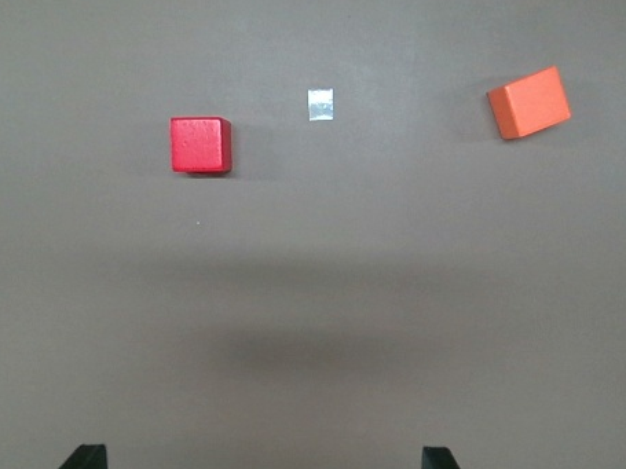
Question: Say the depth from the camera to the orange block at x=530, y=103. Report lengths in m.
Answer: 0.477

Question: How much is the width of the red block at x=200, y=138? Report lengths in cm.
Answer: 5.5

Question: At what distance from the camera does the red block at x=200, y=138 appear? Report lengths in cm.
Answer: 49.6

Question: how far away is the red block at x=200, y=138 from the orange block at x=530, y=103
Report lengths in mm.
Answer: 302

